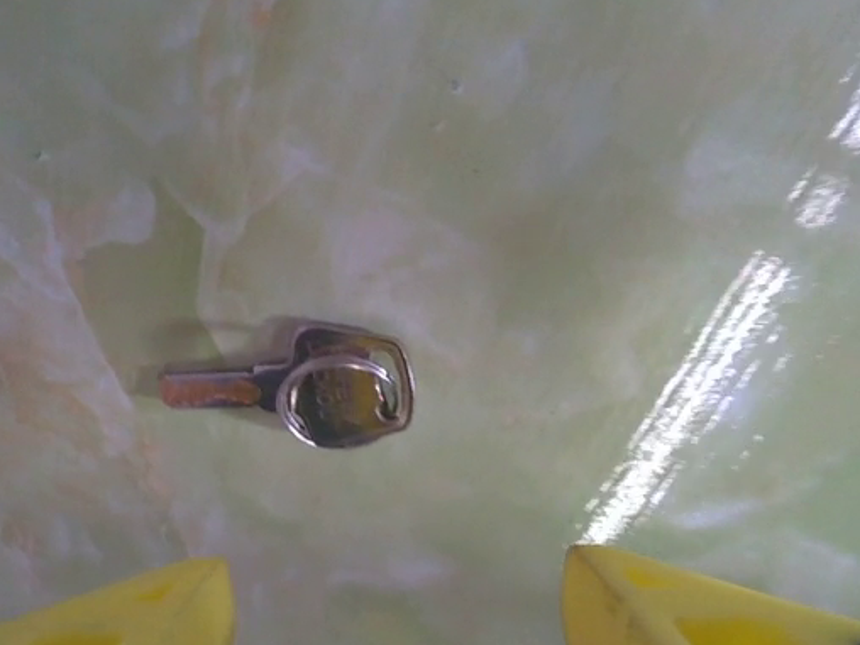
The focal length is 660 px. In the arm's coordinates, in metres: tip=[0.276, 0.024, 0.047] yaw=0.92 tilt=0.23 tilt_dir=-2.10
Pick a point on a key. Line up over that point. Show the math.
Key: at (314, 393)
Going straight down, the gripper lands at: (438, 427)
Gap right in the image ≈ -0.023 m
Gap up in the image ≈ 0.006 m
Image right, in the arm's axes = (cos(yaw), sin(yaw)) = (cos(0.92), sin(0.92)) = (0.606, 0.796)
Image up, in the arm's axes = (-sin(yaw), cos(yaw)) = (-0.796, 0.606)
Move = gap right × image right + gap up × image up = -0.023 × (0.606, 0.796) + 0.006 × (-0.796, 0.606) = (-0.019, -0.015) m
Goal = tip + move = (0.276, 0.024) + (-0.019, -0.015) = (0.257, 0.009) m
Length of the move = √((-0.019)² + (-0.015)²) = 0.024 m
Already lined up (within 0.02 m)? 0.024 ≥ 0.02, so no
